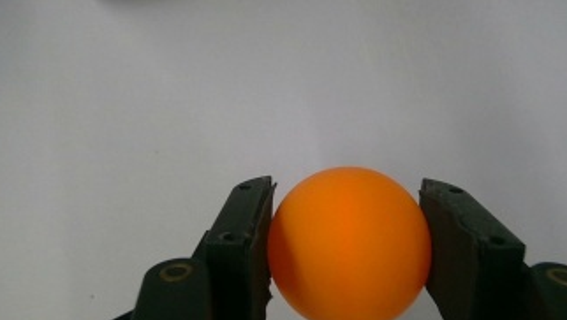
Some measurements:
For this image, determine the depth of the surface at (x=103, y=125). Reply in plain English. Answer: The depth is 0.201m.
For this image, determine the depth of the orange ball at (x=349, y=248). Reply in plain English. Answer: The depth is 0.067m.
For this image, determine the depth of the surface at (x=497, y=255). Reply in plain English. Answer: The depth is 0.061m.
